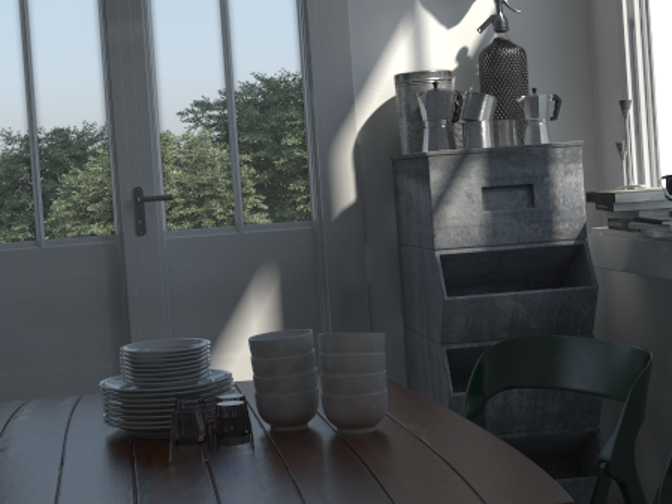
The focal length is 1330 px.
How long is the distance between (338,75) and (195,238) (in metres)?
0.79

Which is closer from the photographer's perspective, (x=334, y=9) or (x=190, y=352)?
(x=190, y=352)

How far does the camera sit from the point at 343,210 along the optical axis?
482 centimetres

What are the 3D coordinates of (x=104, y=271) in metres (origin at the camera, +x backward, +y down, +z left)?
(-4.76, 0.07, 0.84)

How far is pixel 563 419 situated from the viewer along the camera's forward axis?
14.1ft

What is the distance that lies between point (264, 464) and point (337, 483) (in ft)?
0.82

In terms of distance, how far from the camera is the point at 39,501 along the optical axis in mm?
2357

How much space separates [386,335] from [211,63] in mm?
1182

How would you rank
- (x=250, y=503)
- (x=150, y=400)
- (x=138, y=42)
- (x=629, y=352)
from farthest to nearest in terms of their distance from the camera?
(x=138, y=42)
(x=629, y=352)
(x=150, y=400)
(x=250, y=503)

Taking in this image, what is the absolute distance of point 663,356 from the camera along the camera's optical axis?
4.52 meters

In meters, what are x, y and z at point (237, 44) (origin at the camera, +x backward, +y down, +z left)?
(-4.81, -0.76, 0.36)

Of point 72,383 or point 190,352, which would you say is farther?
point 72,383

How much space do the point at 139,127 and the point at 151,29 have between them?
372 mm

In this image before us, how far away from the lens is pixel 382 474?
2.40 meters

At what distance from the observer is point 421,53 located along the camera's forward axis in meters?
4.85

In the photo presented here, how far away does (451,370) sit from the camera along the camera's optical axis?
14.5ft

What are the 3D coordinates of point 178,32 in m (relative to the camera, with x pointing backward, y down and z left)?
(-4.78, -0.80, 0.57)

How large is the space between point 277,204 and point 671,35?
149cm

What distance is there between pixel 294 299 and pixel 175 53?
1.00 metres

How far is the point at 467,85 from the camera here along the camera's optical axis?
192 inches

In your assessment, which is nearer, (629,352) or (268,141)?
(629,352)

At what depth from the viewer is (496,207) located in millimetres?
4264

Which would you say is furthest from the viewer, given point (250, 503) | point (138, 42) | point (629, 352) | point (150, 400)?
point (138, 42)
